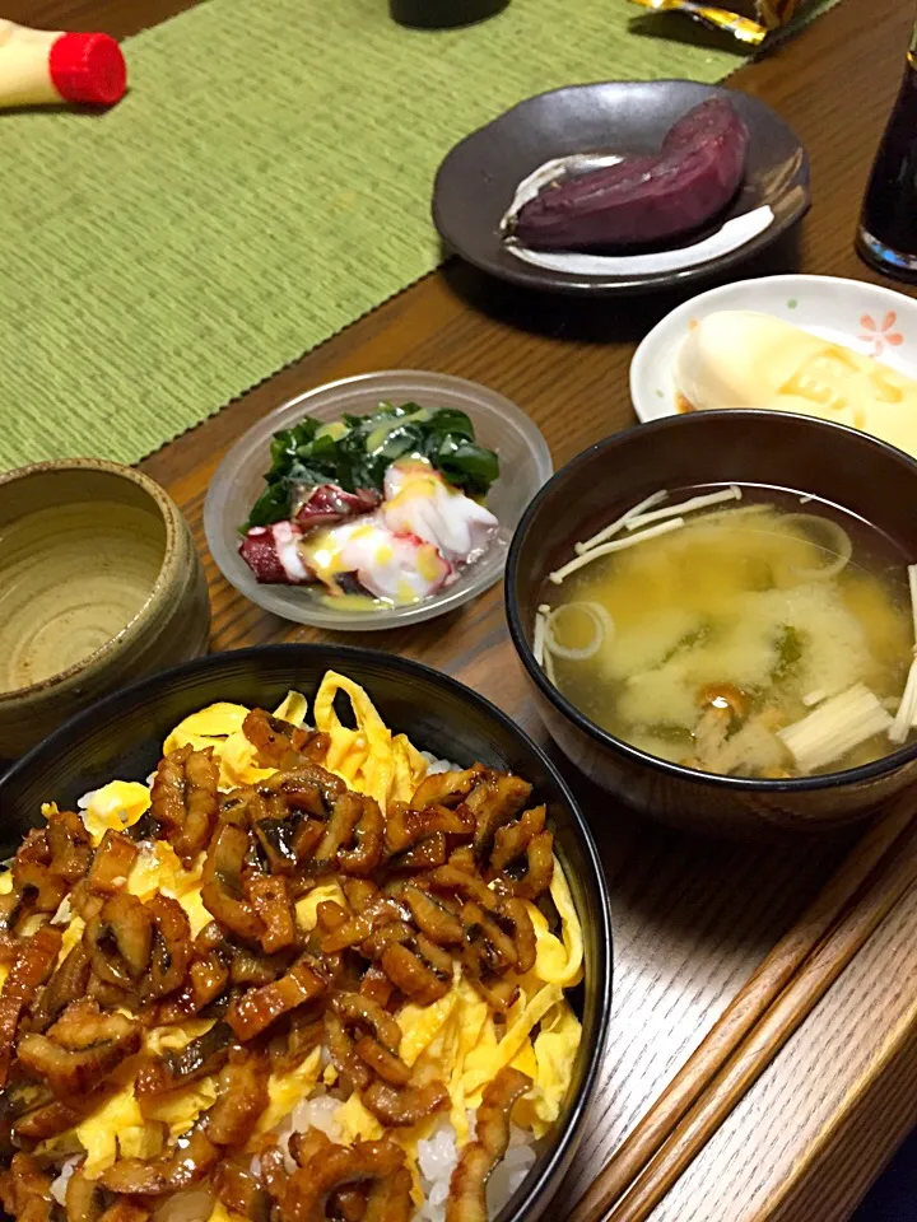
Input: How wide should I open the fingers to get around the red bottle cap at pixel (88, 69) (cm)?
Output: 3.4 centimeters
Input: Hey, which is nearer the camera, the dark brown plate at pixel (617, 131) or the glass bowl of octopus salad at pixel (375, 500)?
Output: the glass bowl of octopus salad
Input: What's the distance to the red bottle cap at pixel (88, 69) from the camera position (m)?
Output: 0.671 meters
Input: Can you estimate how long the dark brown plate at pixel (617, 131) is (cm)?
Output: 14.4 centimeters
